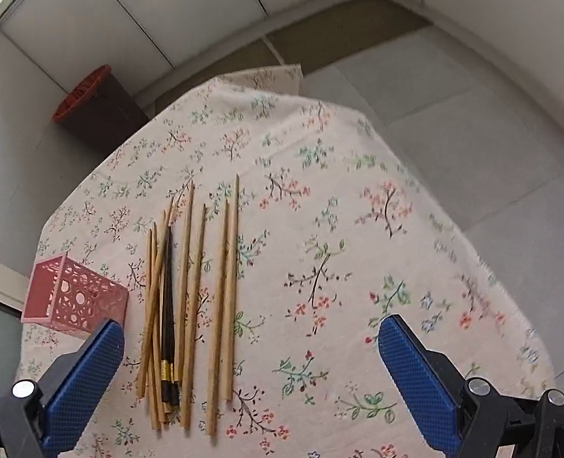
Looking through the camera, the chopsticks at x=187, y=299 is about three hundred seven millimetres away.
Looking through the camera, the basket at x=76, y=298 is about two hundred seventy millimetres away.
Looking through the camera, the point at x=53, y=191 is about seven hundred seventy-three millimetres away.
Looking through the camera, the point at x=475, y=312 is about one hundred ninety-nine millimetres away.
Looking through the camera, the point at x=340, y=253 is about two hundred sixty-eight millimetres away.
